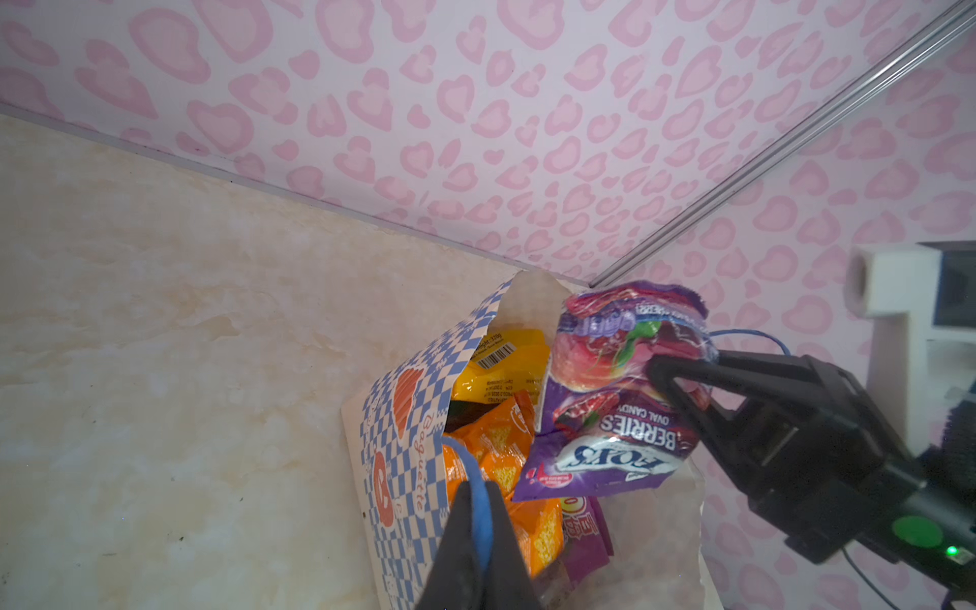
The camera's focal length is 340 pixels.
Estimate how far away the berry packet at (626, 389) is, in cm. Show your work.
Physical span ~ 13.6 cm
Opposite edges: (598, 496), (654, 283)
Span in the image = sqrt((654 - 598)**2 + (496 - 283)**2) = 220 px
Depth = focal length * physical span / span in the image = 340 * 13.6 / 220 = 21.0 cm
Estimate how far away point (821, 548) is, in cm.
16.5
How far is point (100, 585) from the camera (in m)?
0.26
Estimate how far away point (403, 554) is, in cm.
22.5
